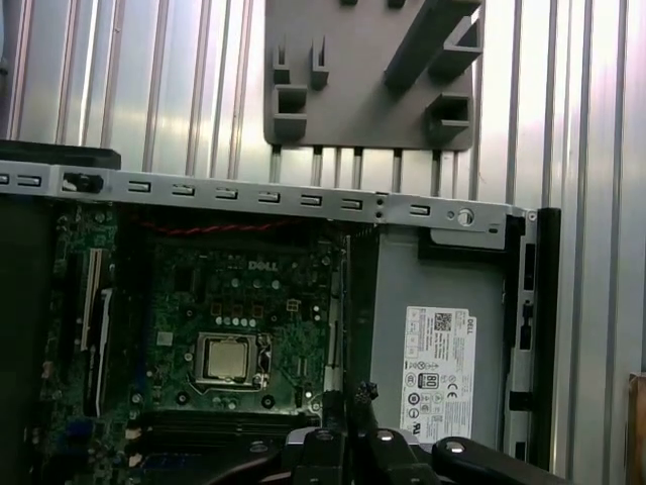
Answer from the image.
[request] Depth to the motherboard at (202, 294), please. Tell me briefly.
[reply] 35.5 centimeters from the camera.
[request] Depth to the spot at pixel (423, 201), please. Tell me briefly.
[reply] 22.0 centimeters from the camera.
[request] Depth to the spot at pixel (496, 349), please. Tell me briefly.
[reply] 23.3 centimeters from the camera.
[request] Depth to the spot at pixel (396, 147), please. Tell me briefly.
[reply] 39.0 centimeters from the camera.
[request] Depth to the spot at pixel (424, 88), please. Tell me briefly.
[reply] 39.4 centimeters from the camera.
[request] Depth to the spot at pixel (188, 182), please. Tell me briefly.
[reply] 20.6 centimeters from the camera.
[request] How far would I have to move to get from the motherboard at (202, 294) to the spot at pixel (396, 147) in a straight line? Tell me briefly.
[reply] About 22.9 centimeters apart.
